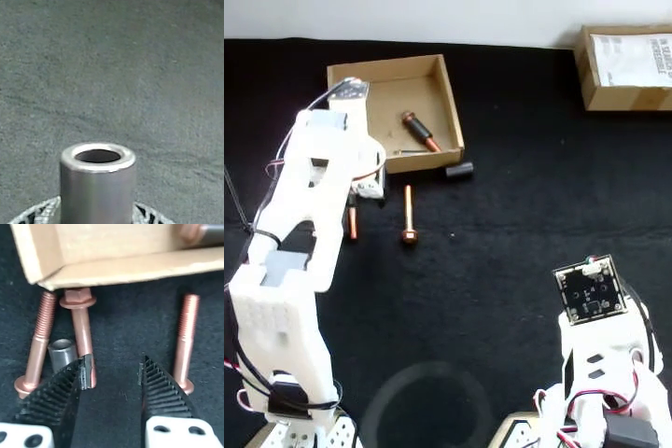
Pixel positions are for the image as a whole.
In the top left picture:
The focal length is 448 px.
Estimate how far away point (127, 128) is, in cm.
30.1
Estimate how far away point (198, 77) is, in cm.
35.6
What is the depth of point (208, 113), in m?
0.345
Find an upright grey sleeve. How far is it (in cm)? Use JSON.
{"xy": [97, 215], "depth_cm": 11.6}
